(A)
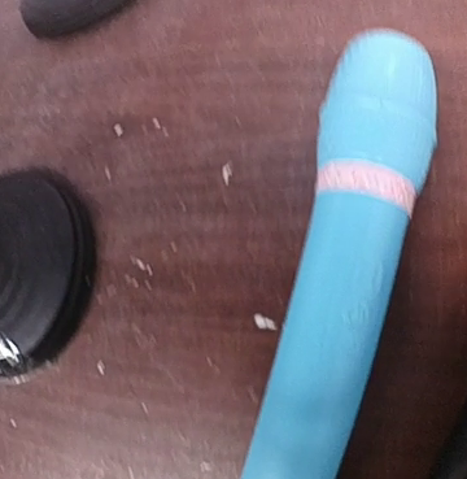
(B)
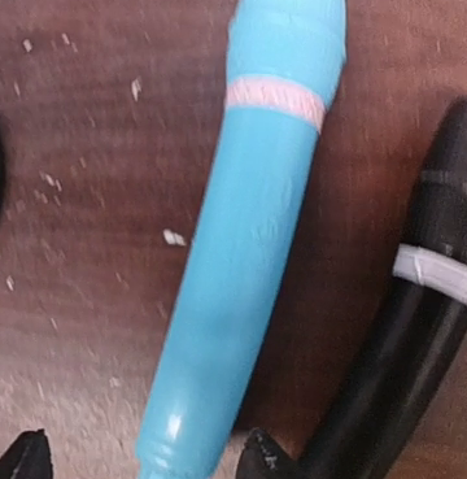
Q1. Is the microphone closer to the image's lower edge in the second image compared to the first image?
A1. no

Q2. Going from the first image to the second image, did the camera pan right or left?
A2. right

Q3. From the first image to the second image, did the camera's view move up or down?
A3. down

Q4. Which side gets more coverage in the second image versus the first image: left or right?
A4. right

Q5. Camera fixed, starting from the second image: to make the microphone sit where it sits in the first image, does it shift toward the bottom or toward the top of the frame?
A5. toward the bottom

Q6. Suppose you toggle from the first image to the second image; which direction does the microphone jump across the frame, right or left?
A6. left

